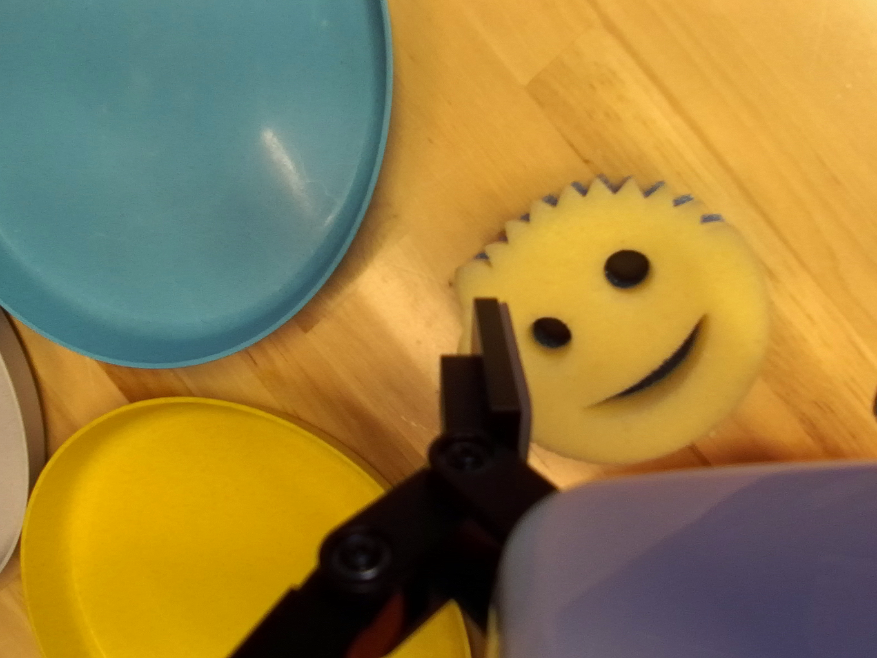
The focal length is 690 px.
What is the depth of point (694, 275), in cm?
22.3
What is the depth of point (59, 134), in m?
0.323
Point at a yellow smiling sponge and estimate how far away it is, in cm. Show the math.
Position in the image: (623, 274)
Opposite edges: (532, 205), (709, 429)
Apparent size = sqrt((709 - 532)^2 + (429 - 205)^2) = 285 px
True size: about 9.6 cm
Depth = focal length * true size / apparent size = 690 * 9.6 / 285 = 23.2 cm
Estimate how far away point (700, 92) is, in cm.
24.4
